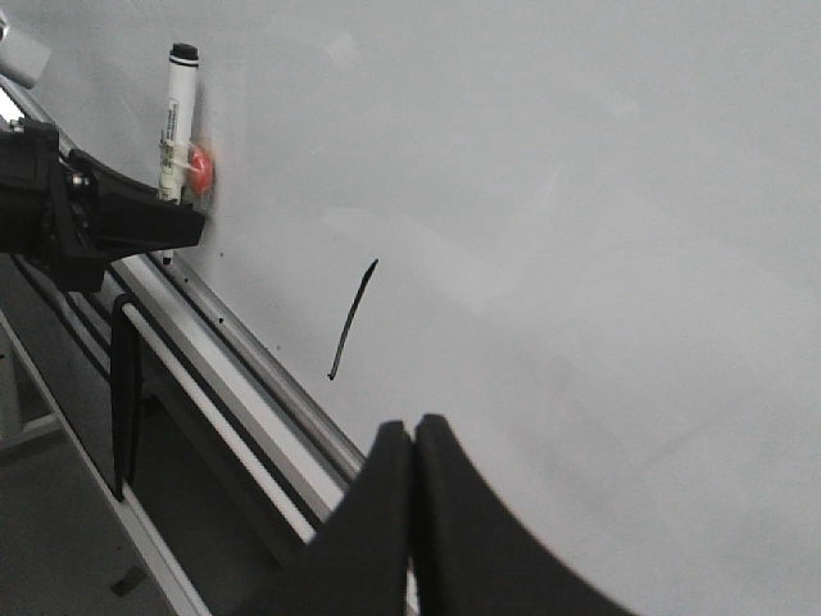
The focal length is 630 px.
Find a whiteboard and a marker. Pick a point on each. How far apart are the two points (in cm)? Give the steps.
Whiteboard: pixel (577, 185), depth ≈ 22.1 cm
Marker: pixel (184, 58), depth ≈ 33.9 cm
Offset in the image plane ≈ 20.1 cm
Depth offset = 33.9 - 22.1 = 11.8 cm
Distance = √(offset in the image plane² + depth offset²) = √(20.1² + 11.8²) = 23.3 cm
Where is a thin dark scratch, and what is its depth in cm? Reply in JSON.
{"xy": [368, 272], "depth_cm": 30.7}
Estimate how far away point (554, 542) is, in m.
0.272
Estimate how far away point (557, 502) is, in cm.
26.5
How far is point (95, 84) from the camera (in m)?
0.477
